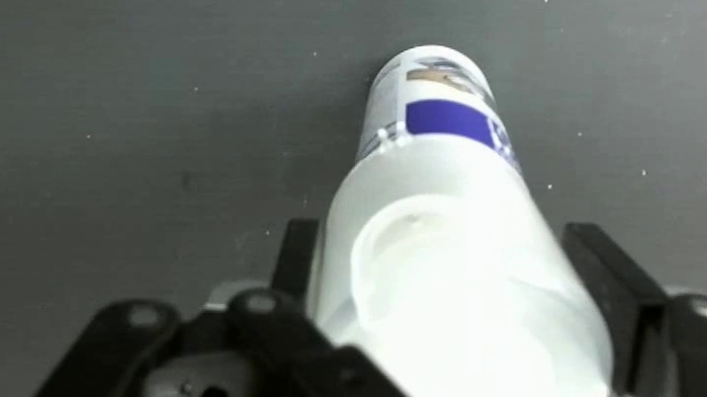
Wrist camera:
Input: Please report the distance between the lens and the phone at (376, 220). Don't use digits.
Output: phone not found
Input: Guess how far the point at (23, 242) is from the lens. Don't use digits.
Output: four hundred eighteen millimetres
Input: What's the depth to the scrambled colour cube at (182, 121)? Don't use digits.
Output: no scrambled colour cube visible
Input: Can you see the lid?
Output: yep
